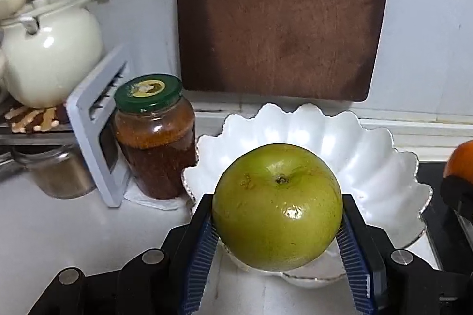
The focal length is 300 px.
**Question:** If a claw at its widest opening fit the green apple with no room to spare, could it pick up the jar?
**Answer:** No.

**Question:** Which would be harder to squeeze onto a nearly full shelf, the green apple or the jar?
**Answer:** The jar.

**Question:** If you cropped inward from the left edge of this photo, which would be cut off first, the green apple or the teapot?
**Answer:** The teapot.

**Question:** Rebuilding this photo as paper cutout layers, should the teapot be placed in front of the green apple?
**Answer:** No.

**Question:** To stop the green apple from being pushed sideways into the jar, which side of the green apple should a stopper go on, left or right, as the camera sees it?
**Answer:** Left.

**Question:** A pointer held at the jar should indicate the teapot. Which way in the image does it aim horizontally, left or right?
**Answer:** Left.

